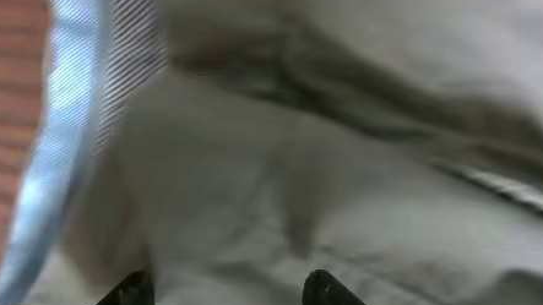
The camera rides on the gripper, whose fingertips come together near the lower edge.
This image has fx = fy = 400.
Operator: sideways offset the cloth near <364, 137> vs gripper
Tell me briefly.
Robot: Approximately 2.0 inches to the right.
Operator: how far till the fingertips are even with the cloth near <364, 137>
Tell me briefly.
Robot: 2.4 inches more.
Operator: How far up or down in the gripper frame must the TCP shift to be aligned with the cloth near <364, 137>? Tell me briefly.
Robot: Offset is 0.5 inches up.
